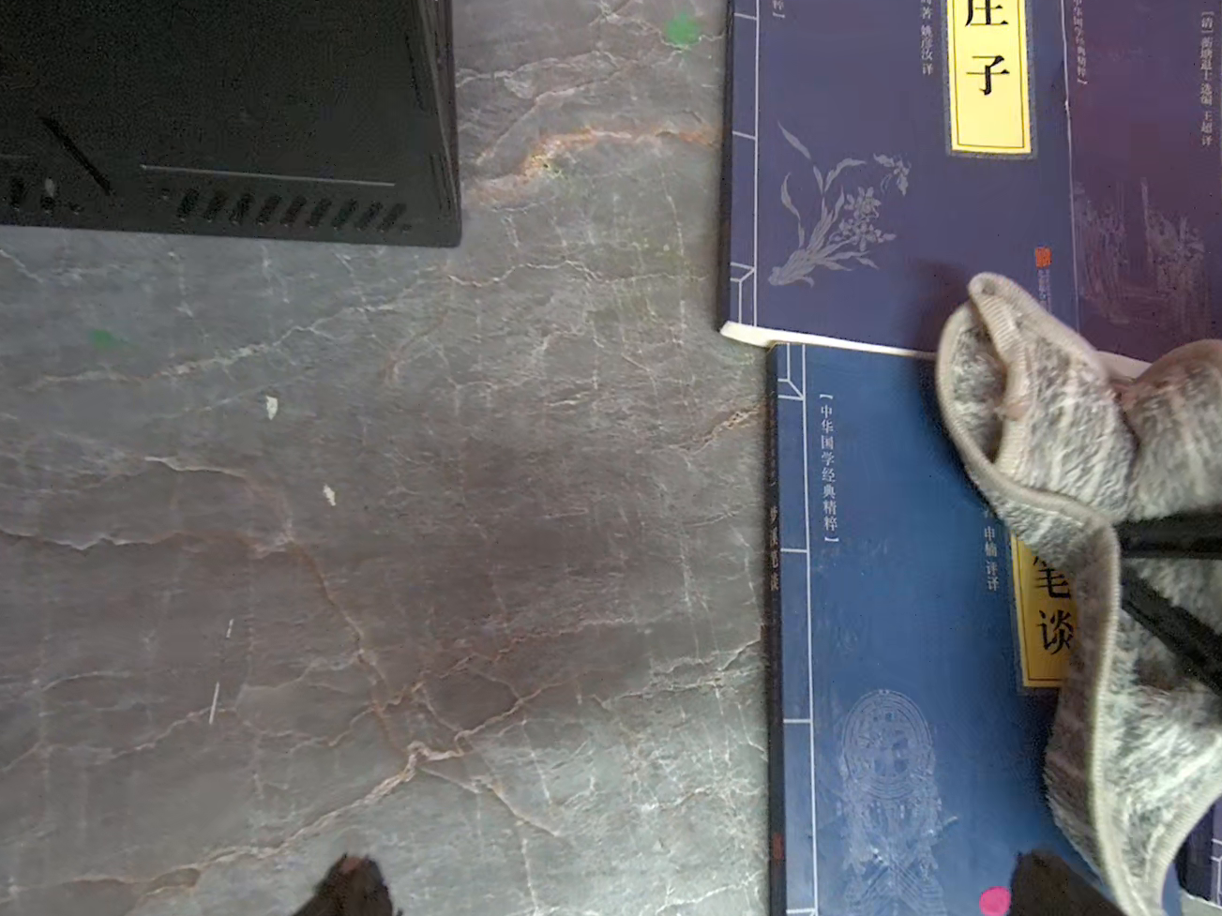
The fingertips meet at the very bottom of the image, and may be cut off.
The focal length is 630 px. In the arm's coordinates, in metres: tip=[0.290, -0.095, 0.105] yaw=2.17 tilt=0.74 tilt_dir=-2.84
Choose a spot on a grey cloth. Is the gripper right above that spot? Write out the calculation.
Grey cloth: at (1104, 516)
Spot straight below the gripper: (620, 789)
Error right in the image ≈ 0.137 m
Error up in the image ≈ 0.073 m
Image right, in the arm's axes = (cos(yaw), sin(yaw)) = (cos(2.17), sin(2.17)) = (-0.564, 0.826)
Image up, in the arm's axes = (-sin(yaw), cos(yaw)) = (-0.826, -0.564)
Move = error right · image right + error up · image up = 0.137 · (-0.564, 0.826) + 0.073 · (-0.826, -0.564) = (-0.138, 0.072) m
Target = tip + move = (0.290, -0.095) + (-0.138, 0.072) = (0.152, -0.023) m
Length of the move = √((-0.138)² + 0.072²) = 0.156 m
Lined up (within 0.02 m)? 0.156 ≥ 0.02, so no
